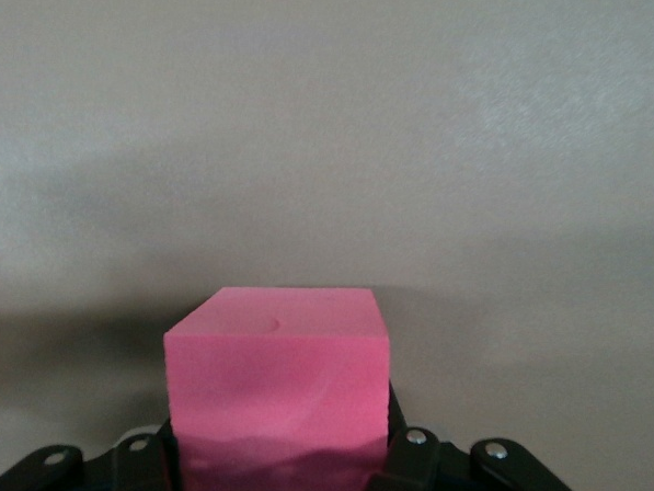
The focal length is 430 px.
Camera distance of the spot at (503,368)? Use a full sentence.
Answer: Looking through the camera, the spot at (503,368) is about 196 millimetres away.
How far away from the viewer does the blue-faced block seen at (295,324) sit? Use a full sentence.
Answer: I can't see the blue-faced block here.
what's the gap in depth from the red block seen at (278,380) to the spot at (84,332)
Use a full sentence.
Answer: With the red block seen at (278,380) set to zero depth, the spot at (84,332) sits at 97 millimetres.
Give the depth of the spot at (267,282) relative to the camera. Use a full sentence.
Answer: Looking through the camera, the spot at (267,282) is about 203 millimetres away.
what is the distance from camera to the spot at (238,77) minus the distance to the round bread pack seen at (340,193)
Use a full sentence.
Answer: This photo doesn't show any round bread pack.
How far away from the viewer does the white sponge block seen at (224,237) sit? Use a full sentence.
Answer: I don't see the white sponge block anywhere in the frame.
